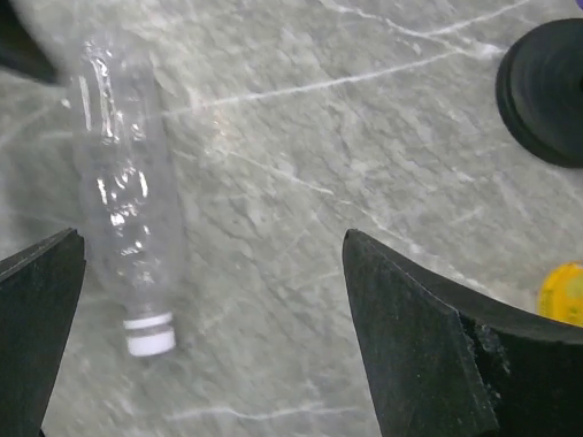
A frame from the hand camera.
If a grasp were aimed at the exact centre of this view, on which side of the white cap at (x=142, y=346) would the gripper close, left or right? Return JSON.
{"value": "right"}

A horizontal line sweeps up the photo from the bottom edge. Which of the white cap at (x=142, y=346) or the bottle at (x=131, y=229) does it touch first? Return JSON.
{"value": "the white cap"}

If you read the photo like a line of Hebrew text, does the bottle at (x=131, y=229) come after or before the middle? Return JSON.
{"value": "after"}

